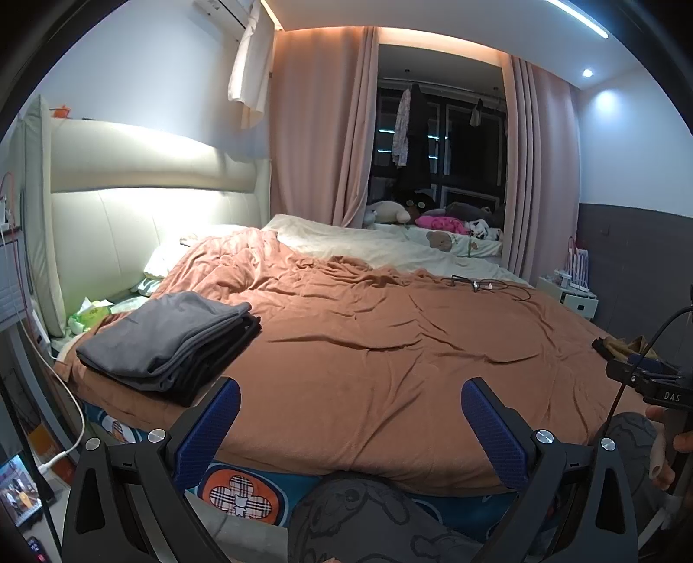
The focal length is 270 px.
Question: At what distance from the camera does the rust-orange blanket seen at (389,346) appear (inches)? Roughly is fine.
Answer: 21 inches

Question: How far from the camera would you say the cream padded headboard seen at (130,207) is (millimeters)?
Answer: 648 millimeters

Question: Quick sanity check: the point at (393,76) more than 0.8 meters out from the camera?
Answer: yes

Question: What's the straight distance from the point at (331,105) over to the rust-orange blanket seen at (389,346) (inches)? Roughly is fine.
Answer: 70 inches

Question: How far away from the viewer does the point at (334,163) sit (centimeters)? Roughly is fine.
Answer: 164 centimeters

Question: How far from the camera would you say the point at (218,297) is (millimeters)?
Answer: 751 millimeters

